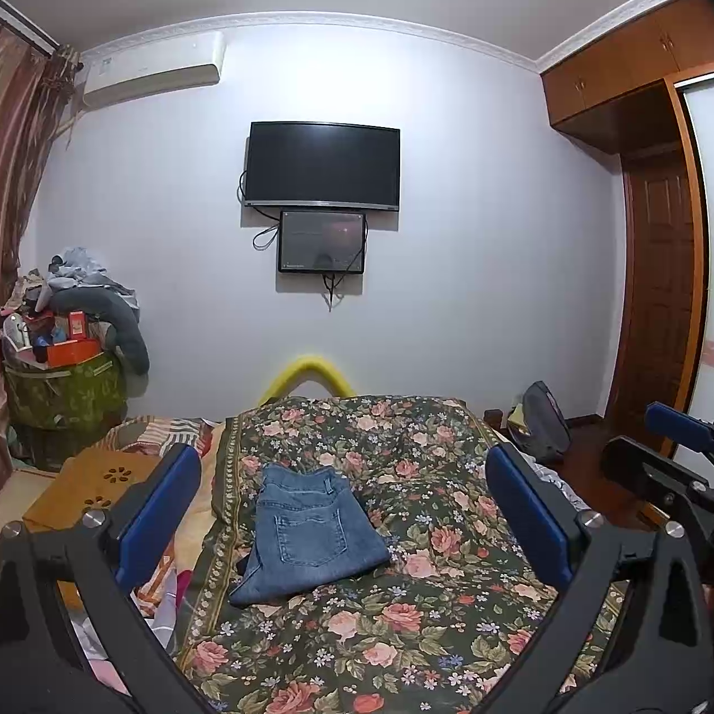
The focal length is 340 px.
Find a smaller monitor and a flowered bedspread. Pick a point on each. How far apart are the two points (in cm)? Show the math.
Smaller monitor: pixel (321, 242), depth ≈ 151.9 cm
Flowered bedspread: pixel (425, 618), depth ≈ 29.2 cm
Gap in the image plane ≈ 81.5 cm
Depth gap = 151.9 - 29.2 = 122.7 cm
Distance = √(gap in the image plane² + depth gap²) = √(81.5² + 122.7²) = 147.3 cm
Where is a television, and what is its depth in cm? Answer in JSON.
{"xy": [321, 165], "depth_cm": 144.5}
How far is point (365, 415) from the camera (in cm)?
96.5
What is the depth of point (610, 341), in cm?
196.4
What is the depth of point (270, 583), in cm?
40.4
